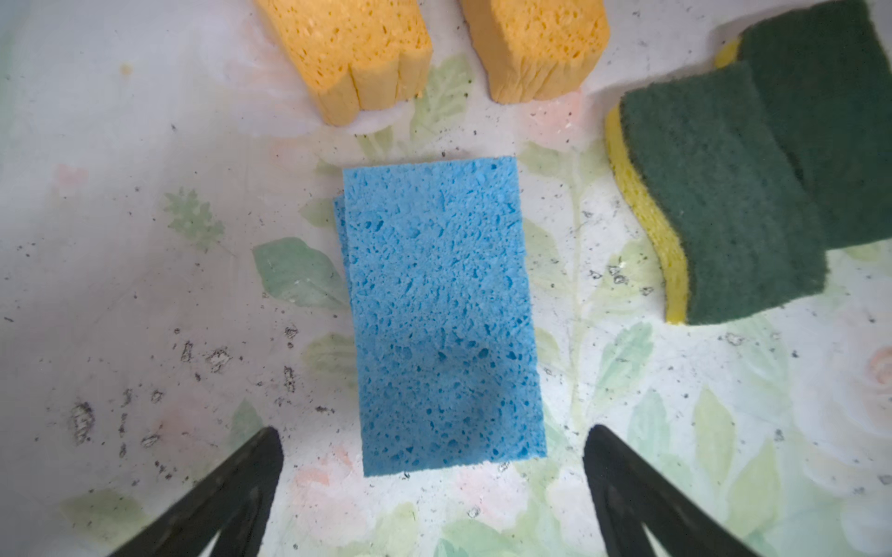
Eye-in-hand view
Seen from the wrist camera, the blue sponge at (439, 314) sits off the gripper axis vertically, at 1.4 cm up.
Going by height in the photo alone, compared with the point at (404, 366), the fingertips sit lower.
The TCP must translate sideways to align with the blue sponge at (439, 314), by 0.3 cm right.
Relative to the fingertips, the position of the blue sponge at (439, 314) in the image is higher.
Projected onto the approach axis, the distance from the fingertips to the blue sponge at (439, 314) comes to 4.7 cm.
